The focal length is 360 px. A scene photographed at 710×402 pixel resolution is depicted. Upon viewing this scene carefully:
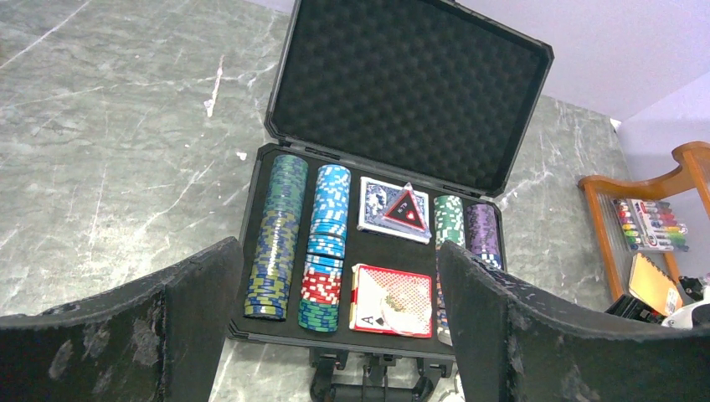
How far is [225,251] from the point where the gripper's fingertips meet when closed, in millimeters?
45

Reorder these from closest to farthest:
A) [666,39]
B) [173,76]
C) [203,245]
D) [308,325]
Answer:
[308,325] → [203,245] → [173,76] → [666,39]

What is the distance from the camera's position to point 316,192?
15.76 inches

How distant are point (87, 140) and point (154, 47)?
0.504ft

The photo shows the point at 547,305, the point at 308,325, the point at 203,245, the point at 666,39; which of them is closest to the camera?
the point at 547,305

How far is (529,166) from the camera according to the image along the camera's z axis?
2.113 ft

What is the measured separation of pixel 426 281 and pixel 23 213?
1.337 feet

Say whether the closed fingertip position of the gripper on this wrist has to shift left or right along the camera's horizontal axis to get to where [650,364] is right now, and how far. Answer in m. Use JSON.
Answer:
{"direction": "right", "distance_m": 0.045}

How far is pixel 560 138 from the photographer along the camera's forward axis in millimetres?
713

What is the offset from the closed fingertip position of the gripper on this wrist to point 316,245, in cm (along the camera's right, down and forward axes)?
(-3.2, 2.6, 21.8)

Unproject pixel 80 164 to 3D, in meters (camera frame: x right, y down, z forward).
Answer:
(-0.286, -0.041, 0.375)

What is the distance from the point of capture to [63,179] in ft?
1.191

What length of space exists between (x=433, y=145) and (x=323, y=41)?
18.9cm

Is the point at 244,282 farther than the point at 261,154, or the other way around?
the point at 261,154

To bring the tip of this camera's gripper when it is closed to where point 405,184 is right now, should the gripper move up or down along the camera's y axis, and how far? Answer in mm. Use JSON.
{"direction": "up", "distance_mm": 40}

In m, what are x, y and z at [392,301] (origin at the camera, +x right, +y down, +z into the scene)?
(0.040, 0.102, 0.376)

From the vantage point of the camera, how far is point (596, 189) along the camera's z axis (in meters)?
0.654

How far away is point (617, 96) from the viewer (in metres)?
0.766

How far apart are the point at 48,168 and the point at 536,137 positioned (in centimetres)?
73.7

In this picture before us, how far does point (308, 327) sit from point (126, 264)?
7.59 inches

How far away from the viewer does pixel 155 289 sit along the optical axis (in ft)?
0.292

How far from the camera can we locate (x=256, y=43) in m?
0.523

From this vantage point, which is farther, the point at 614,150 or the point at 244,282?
the point at 614,150

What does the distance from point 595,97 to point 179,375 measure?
0.917m

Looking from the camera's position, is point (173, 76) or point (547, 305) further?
point (173, 76)

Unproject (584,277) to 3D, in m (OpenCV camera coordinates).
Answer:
(0.378, 0.122, 0.586)

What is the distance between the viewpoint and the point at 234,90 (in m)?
0.478
